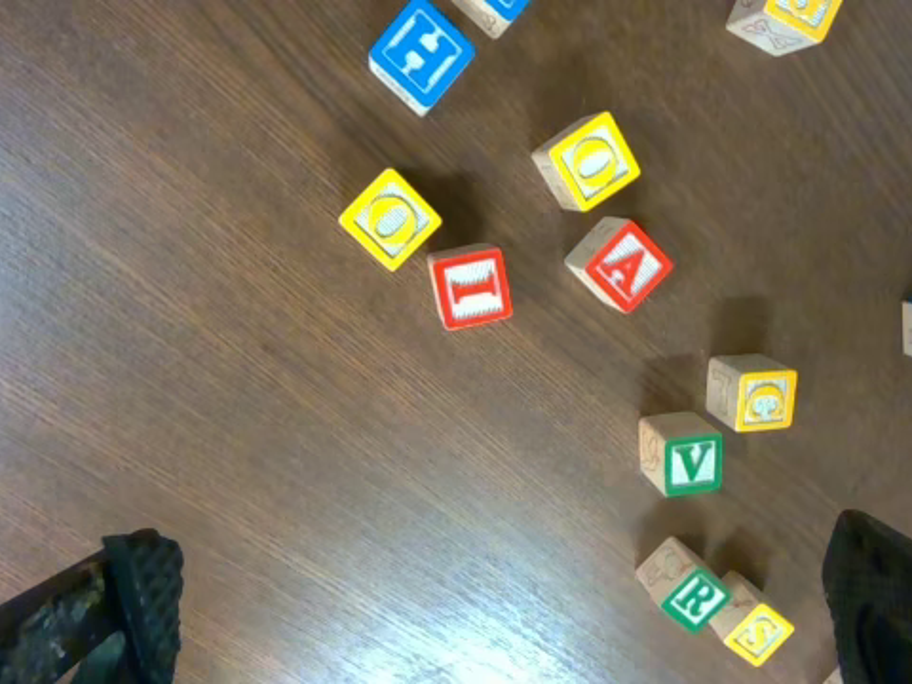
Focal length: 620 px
What lateral offset do the fingertips have to make up to be aligned with the yellow-faced cube at x=388, y=219? Use cm. Round it. Positive means right.
-4
Project the fingertip-to-yellow-faced cube at x=388, y=219 vector onto the approach axis: how long is it? Use cm. Round it.
17
